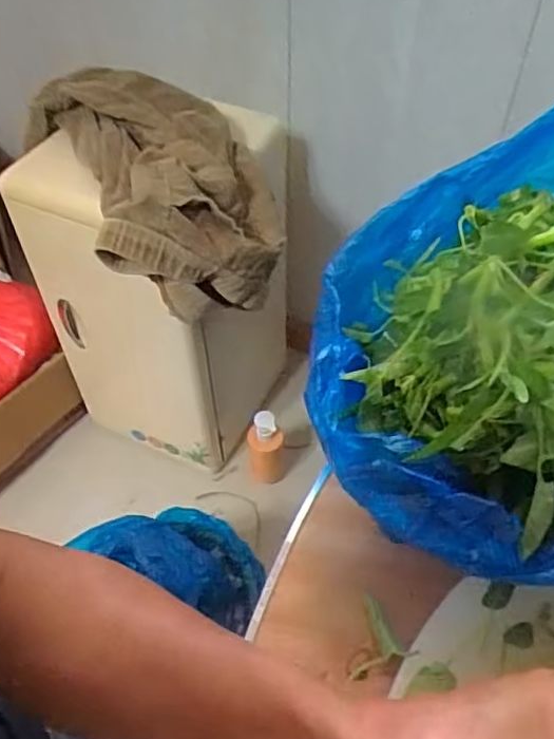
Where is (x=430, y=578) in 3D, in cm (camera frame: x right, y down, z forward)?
(9.6, 13.0, 40.8)

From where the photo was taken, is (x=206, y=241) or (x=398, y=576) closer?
(x=398, y=576)

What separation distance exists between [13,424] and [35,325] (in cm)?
18.6

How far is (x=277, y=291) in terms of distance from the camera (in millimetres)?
1387

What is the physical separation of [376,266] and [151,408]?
75.5cm

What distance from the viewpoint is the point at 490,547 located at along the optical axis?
0.346 metres

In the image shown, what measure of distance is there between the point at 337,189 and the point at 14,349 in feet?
2.397

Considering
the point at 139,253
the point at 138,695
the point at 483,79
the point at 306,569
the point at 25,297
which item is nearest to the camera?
the point at 138,695

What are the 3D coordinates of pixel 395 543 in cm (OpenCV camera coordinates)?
(7.8, 11.5, 43.2)

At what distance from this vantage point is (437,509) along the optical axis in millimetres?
355

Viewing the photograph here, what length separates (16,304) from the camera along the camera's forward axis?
1.177 metres

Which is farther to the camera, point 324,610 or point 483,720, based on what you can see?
point 324,610

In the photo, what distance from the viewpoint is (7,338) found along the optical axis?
1.173 m

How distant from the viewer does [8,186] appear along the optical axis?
2.867 feet

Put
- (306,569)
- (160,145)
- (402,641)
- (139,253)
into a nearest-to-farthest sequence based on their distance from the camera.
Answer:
(402,641) < (306,569) < (139,253) < (160,145)

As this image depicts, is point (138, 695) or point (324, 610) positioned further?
point (324, 610)

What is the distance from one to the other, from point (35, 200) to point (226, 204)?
0.260m

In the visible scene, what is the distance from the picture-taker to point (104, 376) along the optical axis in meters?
1.151

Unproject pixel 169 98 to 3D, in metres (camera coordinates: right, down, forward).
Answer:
(-0.149, -0.375, 0.907)

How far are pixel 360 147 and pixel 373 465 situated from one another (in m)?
1.011

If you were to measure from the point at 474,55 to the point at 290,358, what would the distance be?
72.2 centimetres

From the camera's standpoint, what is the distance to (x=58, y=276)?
0.975 m

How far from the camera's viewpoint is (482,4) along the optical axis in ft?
2.730
